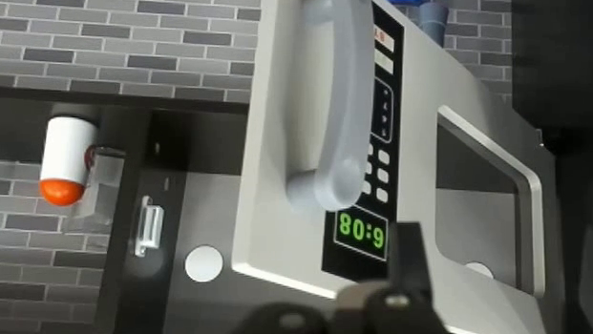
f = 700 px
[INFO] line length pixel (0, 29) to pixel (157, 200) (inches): 10.1
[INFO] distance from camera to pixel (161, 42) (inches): 25.2
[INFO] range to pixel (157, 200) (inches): 20.2
